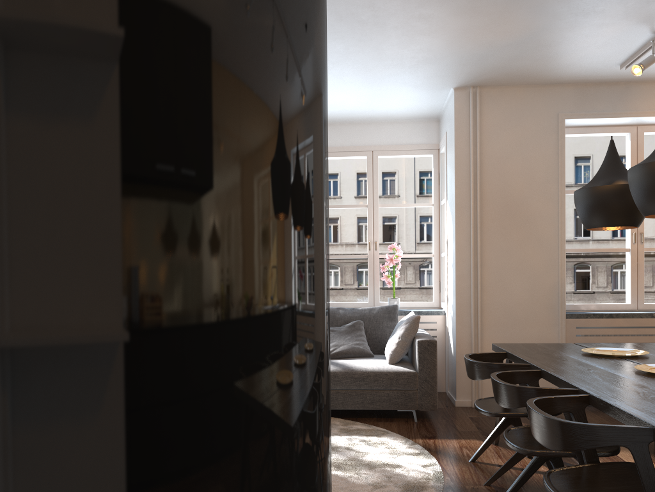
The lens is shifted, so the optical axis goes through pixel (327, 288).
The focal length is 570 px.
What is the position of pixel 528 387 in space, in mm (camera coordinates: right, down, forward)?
(847, 419, 2388)

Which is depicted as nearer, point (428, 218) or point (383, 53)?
point (383, 53)

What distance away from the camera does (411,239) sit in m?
58.6

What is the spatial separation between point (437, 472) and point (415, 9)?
2790 millimetres

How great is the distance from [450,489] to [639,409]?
1351 millimetres

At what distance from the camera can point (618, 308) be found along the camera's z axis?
16.8 feet

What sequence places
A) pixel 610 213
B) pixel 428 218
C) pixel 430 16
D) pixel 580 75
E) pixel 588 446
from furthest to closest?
pixel 428 218 → pixel 580 75 → pixel 430 16 → pixel 610 213 → pixel 588 446

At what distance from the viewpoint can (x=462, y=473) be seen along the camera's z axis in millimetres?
3287

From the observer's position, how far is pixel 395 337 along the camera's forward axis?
473 centimetres

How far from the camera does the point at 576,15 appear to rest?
3.59 meters

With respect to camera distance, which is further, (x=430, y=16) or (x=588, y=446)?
(x=430, y=16)

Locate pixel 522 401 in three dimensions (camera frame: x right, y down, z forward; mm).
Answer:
(831, 481, 2405)

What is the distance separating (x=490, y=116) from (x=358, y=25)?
1.75 metres

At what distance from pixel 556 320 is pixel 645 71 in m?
2.15

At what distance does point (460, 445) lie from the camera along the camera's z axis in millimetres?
3829

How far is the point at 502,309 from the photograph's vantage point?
4953 mm

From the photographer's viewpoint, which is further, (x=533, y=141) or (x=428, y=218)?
(x=428, y=218)

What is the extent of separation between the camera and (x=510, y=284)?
16.2 ft

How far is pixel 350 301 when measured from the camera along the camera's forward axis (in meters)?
60.3

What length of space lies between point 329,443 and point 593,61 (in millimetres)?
4985

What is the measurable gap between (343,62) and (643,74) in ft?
8.21

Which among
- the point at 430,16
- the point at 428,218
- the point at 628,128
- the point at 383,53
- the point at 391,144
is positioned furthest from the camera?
the point at 428,218

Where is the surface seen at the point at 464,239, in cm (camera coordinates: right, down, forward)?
(120, -43, 496)
